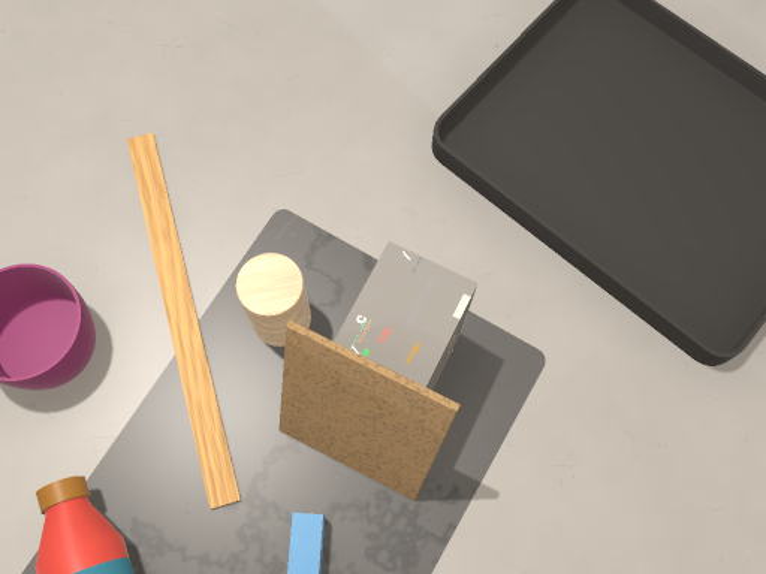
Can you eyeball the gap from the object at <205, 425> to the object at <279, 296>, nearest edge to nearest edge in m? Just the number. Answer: 0.036
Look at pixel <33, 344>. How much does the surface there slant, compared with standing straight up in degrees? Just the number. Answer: 90
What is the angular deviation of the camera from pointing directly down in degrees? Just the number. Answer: 20
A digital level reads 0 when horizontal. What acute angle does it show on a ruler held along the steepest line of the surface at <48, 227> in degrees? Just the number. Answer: 0
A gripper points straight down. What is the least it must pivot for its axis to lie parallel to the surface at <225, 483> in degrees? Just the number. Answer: 90
